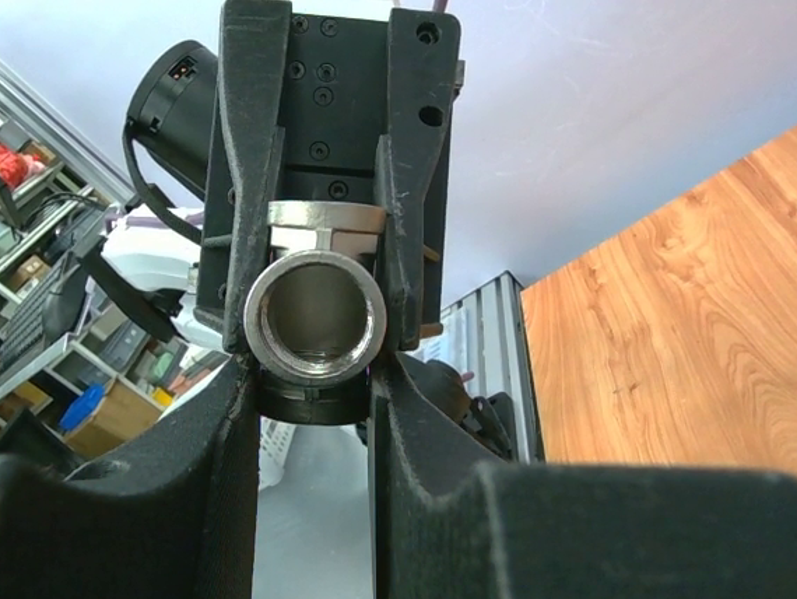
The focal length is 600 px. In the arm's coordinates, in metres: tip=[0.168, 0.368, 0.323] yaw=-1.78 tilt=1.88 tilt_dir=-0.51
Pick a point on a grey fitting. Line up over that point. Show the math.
Grey fitting: at (315, 316)
Going straight down, the gripper lands at: (321, 358)
Error right in the picture: about 0.014 m
Error up in the picture: about -0.017 m (measured in the arm's xy plane; from this camera angle, the point appears above the landing spot)
Picture right, in the arm's axes = (cos(yaw), sin(yaw)) = (cos(-1.78), sin(-1.78)) = (-0.208, -0.978)
Picture up, in the arm's axes = (-sin(yaw), cos(yaw)) = (0.978, -0.208)
Move = error right * picture right + error up * picture up = 0.014 * (-0.208, -0.978) + (-0.017) * (0.978, -0.208) = (-0.020, -0.010) m
Target = tip + move = (0.168, 0.368) + (-0.020, -0.010) = (0.148, 0.358) m
Distance to move = sqrt((-0.020)^2 + (-0.010)^2) = 0.022 m
Lined up before moving (within 0.02 m)? 0.022 >= 0.02, so no
